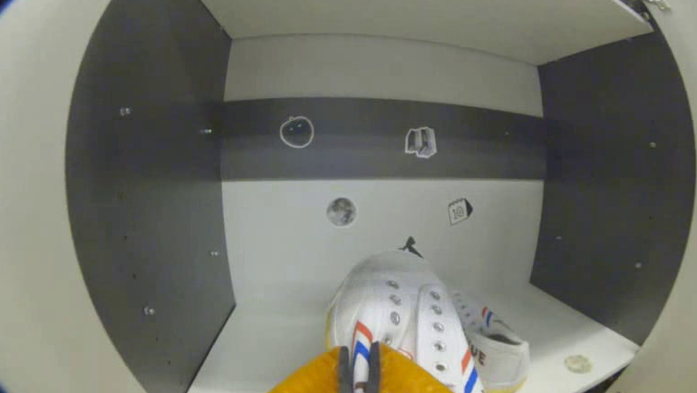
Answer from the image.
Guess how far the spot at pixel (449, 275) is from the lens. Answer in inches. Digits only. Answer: 13.3
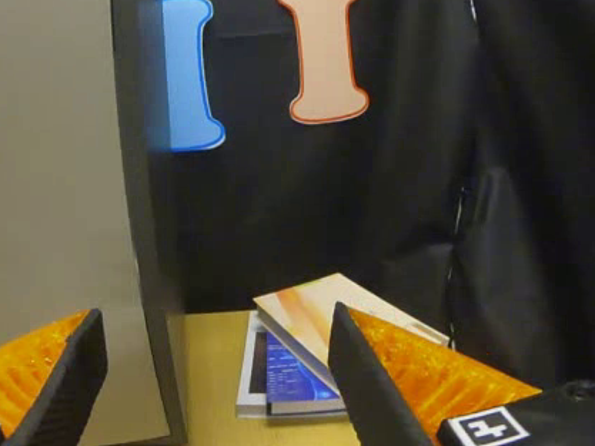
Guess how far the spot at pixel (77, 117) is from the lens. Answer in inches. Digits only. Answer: 8.9
